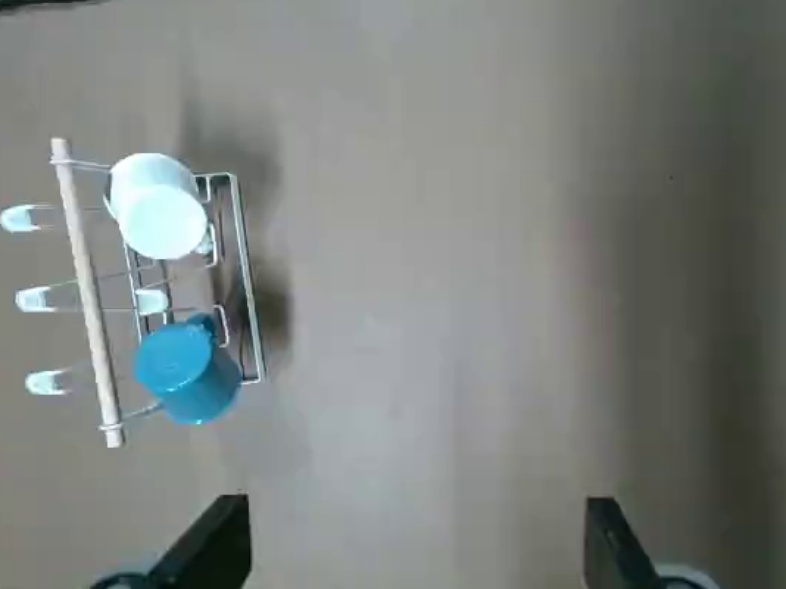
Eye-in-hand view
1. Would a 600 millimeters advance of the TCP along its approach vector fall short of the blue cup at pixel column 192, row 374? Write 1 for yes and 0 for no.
0
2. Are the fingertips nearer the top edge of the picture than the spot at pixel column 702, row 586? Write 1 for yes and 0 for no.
1.
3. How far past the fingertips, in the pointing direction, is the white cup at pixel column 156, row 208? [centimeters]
30.7 centimeters.
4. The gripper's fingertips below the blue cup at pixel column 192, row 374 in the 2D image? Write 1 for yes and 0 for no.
1.
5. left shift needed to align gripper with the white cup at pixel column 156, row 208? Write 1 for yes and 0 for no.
1
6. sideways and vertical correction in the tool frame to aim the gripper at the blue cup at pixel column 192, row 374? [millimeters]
214 millimeters to the left / 35 millimeters down.
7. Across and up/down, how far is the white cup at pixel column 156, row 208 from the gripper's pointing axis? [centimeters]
23.2 centimeters to the left / 10.1 centimeters up.
